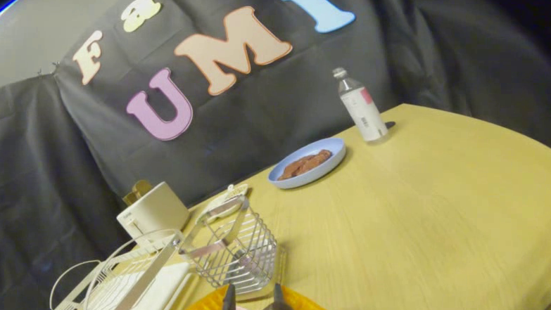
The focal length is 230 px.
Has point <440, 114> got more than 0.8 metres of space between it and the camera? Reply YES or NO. NO
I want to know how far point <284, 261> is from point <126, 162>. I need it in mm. 1001 millimetres
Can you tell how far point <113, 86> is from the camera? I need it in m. 0.859 metres
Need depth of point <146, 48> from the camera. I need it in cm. 80.2 centimetres
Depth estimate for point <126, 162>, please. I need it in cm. 92.9 centimetres
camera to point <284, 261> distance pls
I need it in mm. 237 millimetres
